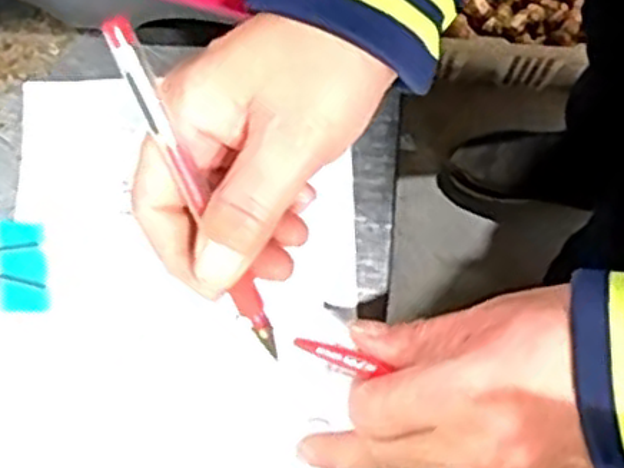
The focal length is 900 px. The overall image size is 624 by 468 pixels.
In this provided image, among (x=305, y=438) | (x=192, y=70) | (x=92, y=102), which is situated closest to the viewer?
(x=192, y=70)

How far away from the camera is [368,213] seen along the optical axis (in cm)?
40.2

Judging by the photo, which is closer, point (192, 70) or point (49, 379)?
point (192, 70)

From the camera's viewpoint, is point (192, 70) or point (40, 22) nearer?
point (192, 70)

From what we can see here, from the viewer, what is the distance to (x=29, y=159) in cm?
40.4

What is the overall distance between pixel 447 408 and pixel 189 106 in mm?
130

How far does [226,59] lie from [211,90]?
1.2 cm

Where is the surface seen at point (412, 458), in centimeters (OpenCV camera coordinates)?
(3.5, 7.8, 31.4)

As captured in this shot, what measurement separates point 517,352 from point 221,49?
14.0cm

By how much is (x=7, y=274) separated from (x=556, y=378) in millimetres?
230

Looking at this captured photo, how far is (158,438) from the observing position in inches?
14.77

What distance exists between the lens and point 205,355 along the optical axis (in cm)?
38.4

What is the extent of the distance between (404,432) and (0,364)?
0.18 metres

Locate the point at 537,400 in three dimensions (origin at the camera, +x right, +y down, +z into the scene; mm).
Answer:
(73, 53, 290)

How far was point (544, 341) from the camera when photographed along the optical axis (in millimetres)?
292

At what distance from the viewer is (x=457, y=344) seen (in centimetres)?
31.8

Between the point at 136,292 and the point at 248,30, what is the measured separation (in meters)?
0.14

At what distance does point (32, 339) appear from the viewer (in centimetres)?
38.6

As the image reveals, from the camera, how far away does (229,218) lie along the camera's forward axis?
11.38 inches

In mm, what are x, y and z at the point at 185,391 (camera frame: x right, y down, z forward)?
(-53, 66, 380)

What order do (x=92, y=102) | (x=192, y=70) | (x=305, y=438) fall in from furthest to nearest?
(x=92, y=102)
(x=305, y=438)
(x=192, y=70)

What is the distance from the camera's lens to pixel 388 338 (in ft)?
1.10

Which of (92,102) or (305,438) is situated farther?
(92,102)
